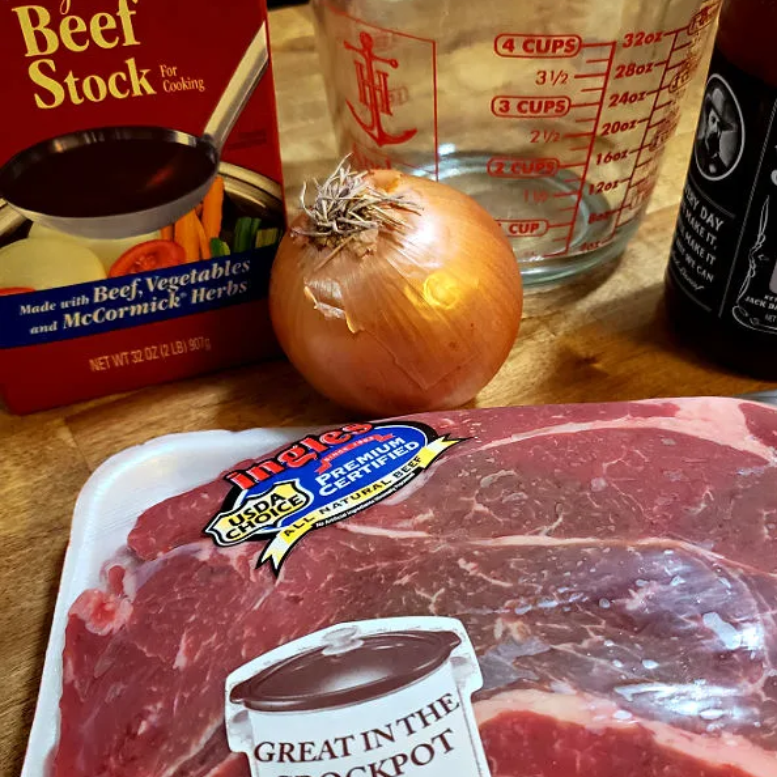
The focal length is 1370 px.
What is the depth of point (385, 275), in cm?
42.4
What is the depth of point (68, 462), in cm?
46.3
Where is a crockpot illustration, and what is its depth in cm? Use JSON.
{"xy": [362, 746], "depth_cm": 33.4}
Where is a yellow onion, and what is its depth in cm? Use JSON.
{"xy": [395, 293], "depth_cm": 42.3}
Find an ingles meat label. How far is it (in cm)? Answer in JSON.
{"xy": [321, 482], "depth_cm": 39.1}
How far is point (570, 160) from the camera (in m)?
0.50
